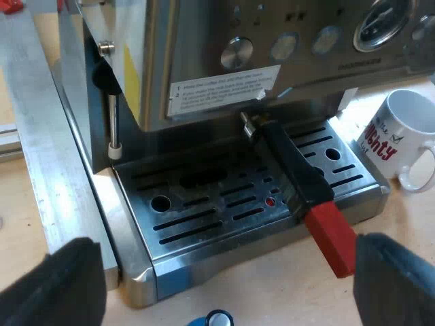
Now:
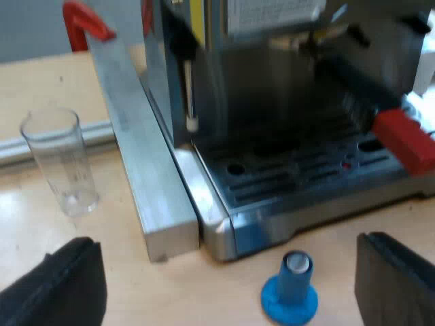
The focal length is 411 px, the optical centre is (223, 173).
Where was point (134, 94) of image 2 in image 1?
[45, 94]
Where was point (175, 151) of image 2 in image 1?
[94, 176]
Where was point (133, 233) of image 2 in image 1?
hidden
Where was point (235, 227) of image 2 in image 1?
[158, 275]
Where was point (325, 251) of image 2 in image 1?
[244, 287]
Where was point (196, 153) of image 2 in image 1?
[117, 182]
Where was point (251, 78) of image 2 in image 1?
hidden
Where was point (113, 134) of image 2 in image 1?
[18, 142]
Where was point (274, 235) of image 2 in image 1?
[197, 276]
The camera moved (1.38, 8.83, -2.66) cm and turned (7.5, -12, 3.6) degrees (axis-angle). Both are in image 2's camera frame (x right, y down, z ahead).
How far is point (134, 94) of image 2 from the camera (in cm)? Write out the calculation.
Same point in image 1: (45, 94)
Lens distortion: small
Without the rotation = (45, 94) rotated by (-7.5, 12, -3.6) degrees = (139, 160)
Shift in y = 160 - 94 = 66 px
Pixels from centre = 160 - 173 = -13 px
Depth = (focal length * move down - pixels from centre * move ahead) / shift = (411 * 8.83 - (-13) * (-2.66)) / 66 = (3629.13 - 34.58) / 66 = 3594.55 / 66 = 54.5 cm
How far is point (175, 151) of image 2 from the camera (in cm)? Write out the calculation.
Same point in image 1: (94, 176)
Lens distortion: small
Without the rotation = (94, 176) rotated by (-7.5, 12, -3.6) degrees = (185, 234)
Shift in y = 234 - 151 = 83 px
Pixels from centre = 234 - 173 = 61 px
Depth = (focal length * move down - pixels from centre * move ahead) / shift = (411 * 8.83 - 61 * (-2.66)) / 83 = (3629.13 - (-162.26)) / 83 = 3791.39 / 83 = 45.7 cm
